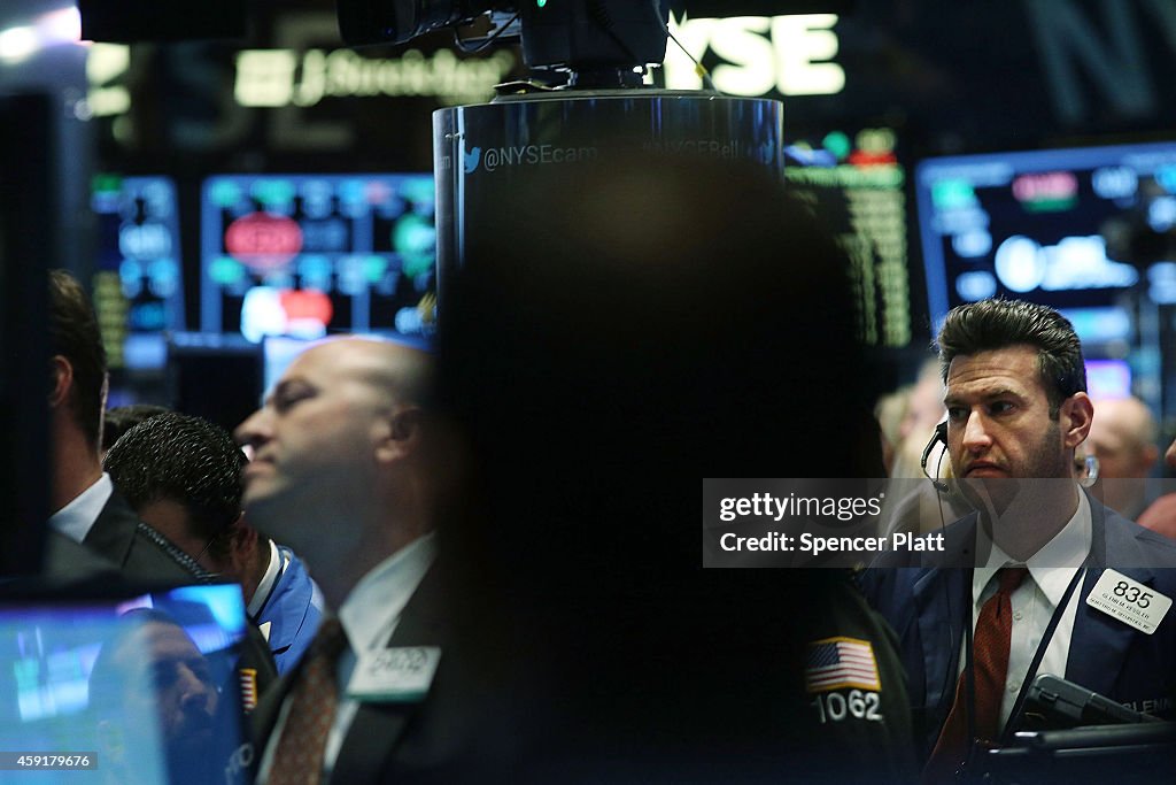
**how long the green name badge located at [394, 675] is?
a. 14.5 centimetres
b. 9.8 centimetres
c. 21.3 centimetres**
b

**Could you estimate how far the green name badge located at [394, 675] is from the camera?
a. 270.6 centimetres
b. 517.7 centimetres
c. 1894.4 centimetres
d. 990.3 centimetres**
a

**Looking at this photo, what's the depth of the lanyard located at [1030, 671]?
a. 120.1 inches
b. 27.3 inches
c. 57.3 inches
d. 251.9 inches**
a

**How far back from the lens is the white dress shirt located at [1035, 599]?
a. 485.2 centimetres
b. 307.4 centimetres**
b

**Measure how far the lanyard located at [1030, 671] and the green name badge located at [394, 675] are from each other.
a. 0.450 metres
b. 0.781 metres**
b

